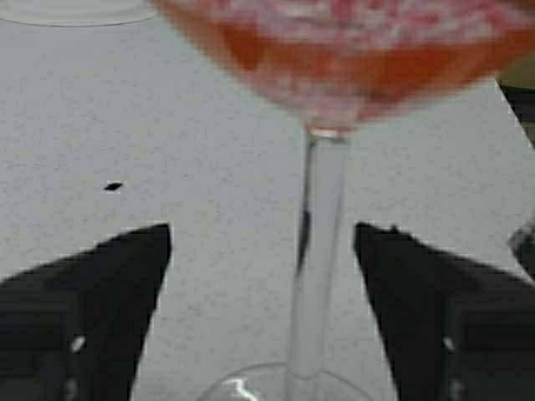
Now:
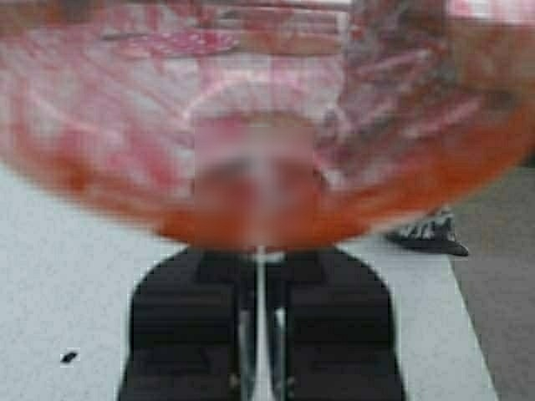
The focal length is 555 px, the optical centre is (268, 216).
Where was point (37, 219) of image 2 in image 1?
[86, 78]
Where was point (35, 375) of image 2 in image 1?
[77, 198]
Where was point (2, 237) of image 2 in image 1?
[49, 90]
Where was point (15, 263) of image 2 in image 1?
[61, 110]
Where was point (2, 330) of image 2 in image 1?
[44, 160]
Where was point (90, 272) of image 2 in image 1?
[140, 121]
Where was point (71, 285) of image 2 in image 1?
[119, 130]
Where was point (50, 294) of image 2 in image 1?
[96, 135]
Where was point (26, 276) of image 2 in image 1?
[72, 120]
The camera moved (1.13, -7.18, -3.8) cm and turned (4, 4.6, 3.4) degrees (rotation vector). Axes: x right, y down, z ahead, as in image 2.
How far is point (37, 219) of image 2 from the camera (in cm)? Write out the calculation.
Match in image 1: (86, 78)
Lens distortion: small
With the camera's turn undone = (86, 78) rotated by (-4, -4.6, -3.4) degrees = (31, 127)
Shift in y = 127 - 219 = -92 px
Pixels from centre = 127 - 216 = -89 px
Depth = (focal length * move down - pixels from centre * move ahead) / shift = (555 * (-7.18) - (-89) * (-3.8)) / (-92) = (-3984.9 - 338.2) / (-92) = -4323.1 / (-92) = 47.0 cm
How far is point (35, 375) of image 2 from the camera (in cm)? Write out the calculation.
Match in image 1: (77, 198)
Lens distortion: small
With the camera's turn undone = (77, 198) rotated by (-4, -4.6, -3.4) degrees = (26, 250)
Shift in y = 250 - 375 = -125 px
Pixels from centre = 250 - 216 = 34 px
Depth = (focal length * move down - pixels from centre * move ahead) / shift = (555 * (-7.18) - 34 * (-3.8)) / (-125) = (-3984.9 - (-129.2)) / (-125) = -3855.7 / (-125) = 30.8 cm
